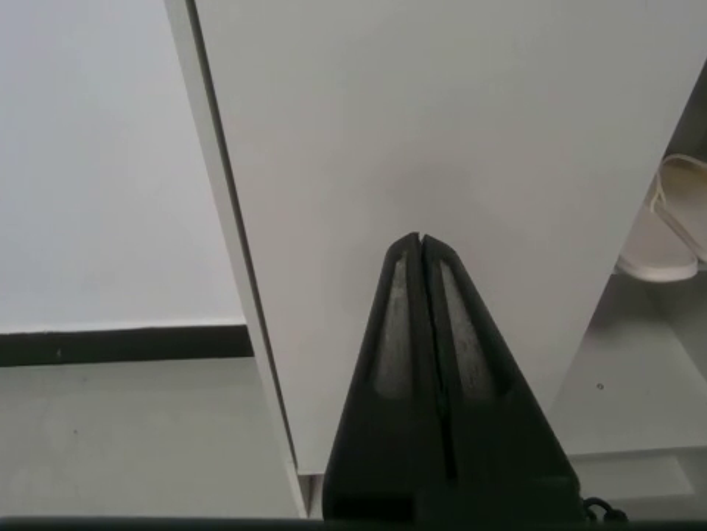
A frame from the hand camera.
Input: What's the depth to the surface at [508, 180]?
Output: 30.9 cm
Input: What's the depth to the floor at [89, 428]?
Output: 78.9 cm
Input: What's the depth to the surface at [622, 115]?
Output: 28.2 cm
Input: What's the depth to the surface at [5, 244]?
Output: 72.2 cm
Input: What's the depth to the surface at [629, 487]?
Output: 67.2 cm
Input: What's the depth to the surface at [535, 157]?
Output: 29.9 cm
